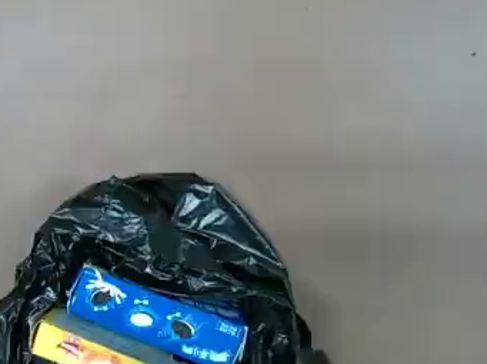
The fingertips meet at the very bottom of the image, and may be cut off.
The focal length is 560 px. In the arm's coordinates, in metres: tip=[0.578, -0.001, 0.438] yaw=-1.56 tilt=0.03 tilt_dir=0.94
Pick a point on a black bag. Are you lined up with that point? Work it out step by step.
Black bag: at (167, 231)
Where the gripper would land: (175, 186)
Gap right in the image ≈ -0.005 m
Gap up in the image ≈ -0.032 m
Image right, in the arm's axes = (cos(yaw), sin(yaw)) = (cos(-1.56), sin(-1.56)) = (0.011, -1.000)
Image up, in the arm's axes = (-sin(yaw), cos(yaw)) = (1.000, 0.011)
Move = gap right · image right + gap up · image up = -0.005 · (0.011, -1.000) + (-0.032) · (1.000, 0.011) = (-0.032, 0.005) m
Target = tip + move = (0.578, -0.001) + (-0.032, 0.005) = (0.546, 0.004) m
Length of the move = √((-0.032)² + 0.005²) = 0.032 m
Lined up (within 0.02 m)? 0.032 ≥ 0.02, so no
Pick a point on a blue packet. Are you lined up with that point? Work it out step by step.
Blue packet: at (209, 339)
Where the gripper would land: (175, 186)
Gap right in the image ≈ 0.033 m
Gap up in the image ≈ -0.149 m
Image right, in the arm's axes = (cos(yaw), sin(yaw)) = (cos(-1.56), sin(-1.56)) = (0.011, -1.000)
Image up, in the arm's axes = (-sin(yaw), cos(yaw)) = (1.000, 0.011)
Move = gap right · image right + gap up · image up = 0.033 · (0.011, -1.000) + (-0.149) · (1.000, 0.011) = (-0.149, -0.035) m
Target = tip + move = (0.578, -0.001) + (-0.149, -0.035) = (0.429, -0.036) m
Length of the move = √((-0.149)² + (-0.035)²) = 0.153 m
Lined up (within 0.02 m)? 0.153 ≥ 0.02, so no
